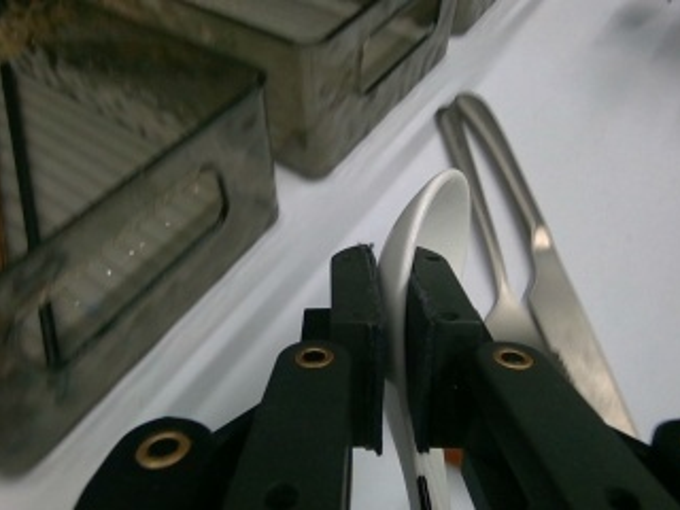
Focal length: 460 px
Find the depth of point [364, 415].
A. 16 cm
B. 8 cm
B. 8 cm
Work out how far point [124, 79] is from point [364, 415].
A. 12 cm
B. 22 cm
B. 22 cm
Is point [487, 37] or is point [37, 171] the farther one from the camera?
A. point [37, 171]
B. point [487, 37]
B. point [487, 37]
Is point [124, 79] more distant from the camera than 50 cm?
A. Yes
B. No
B. No
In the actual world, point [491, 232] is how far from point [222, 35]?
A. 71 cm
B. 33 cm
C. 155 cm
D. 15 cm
D. 15 cm
